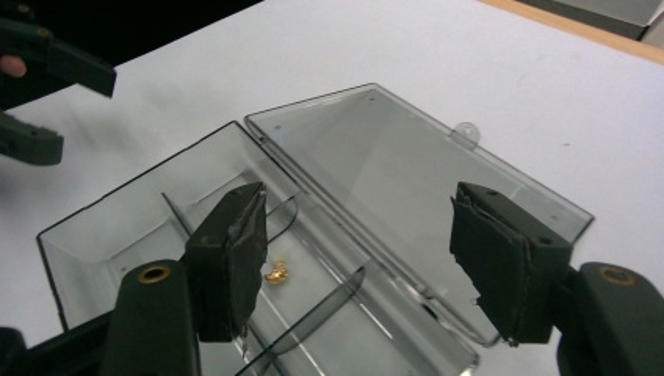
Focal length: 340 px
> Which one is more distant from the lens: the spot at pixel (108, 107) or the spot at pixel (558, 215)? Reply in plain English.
The spot at pixel (108, 107) is further.
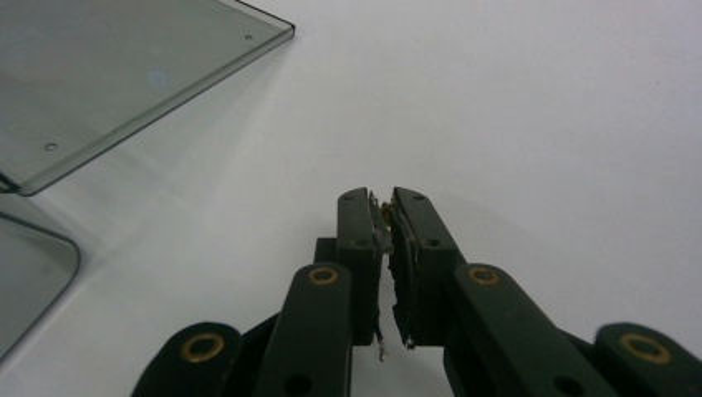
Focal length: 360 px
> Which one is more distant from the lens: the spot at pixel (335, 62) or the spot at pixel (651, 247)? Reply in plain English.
The spot at pixel (335, 62) is further.
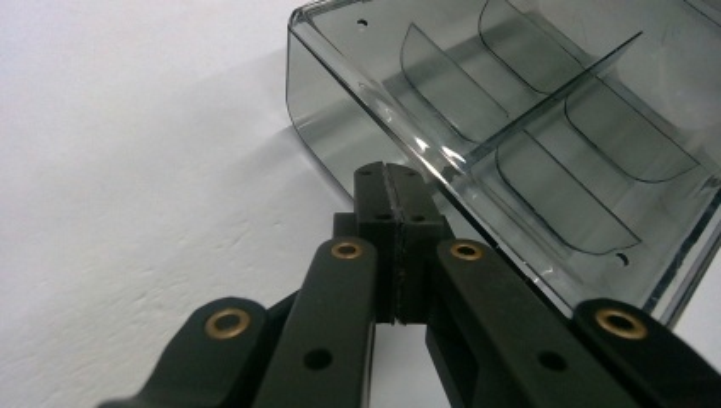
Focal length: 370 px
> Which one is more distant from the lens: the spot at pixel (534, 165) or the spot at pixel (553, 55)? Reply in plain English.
The spot at pixel (553, 55) is further.
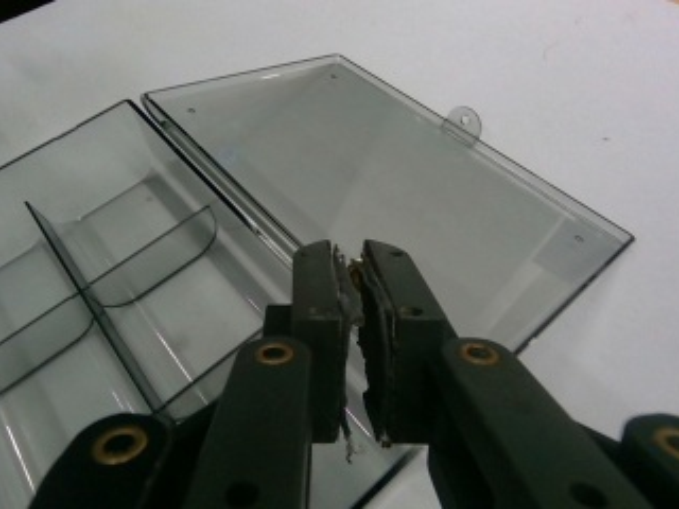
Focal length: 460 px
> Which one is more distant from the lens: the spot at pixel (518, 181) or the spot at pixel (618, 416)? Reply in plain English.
The spot at pixel (518, 181) is further.
